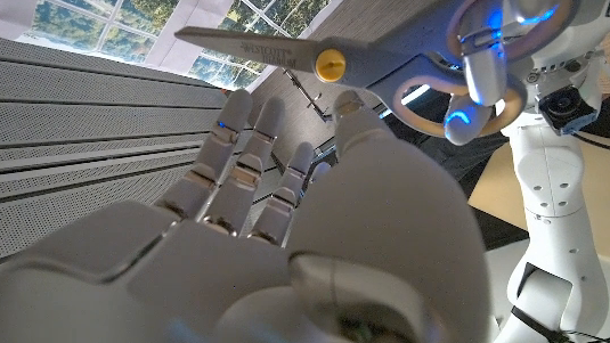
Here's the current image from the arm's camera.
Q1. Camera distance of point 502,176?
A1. 210.5 centimetres

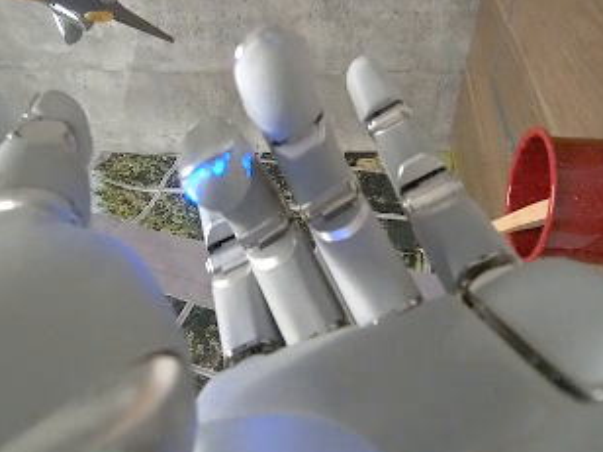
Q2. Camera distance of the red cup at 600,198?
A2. 28.7 centimetres

